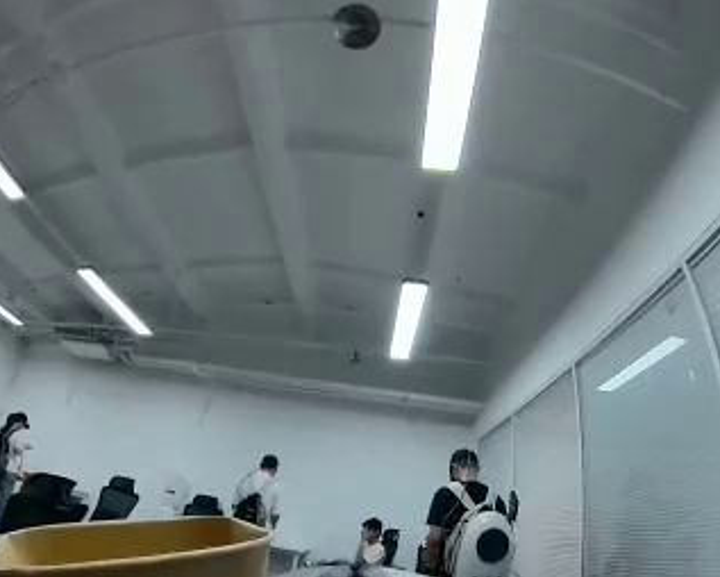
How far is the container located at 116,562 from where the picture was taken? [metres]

around 0.10 meters

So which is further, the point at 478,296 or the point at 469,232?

the point at 478,296

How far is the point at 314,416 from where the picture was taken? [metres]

around 3.96 meters

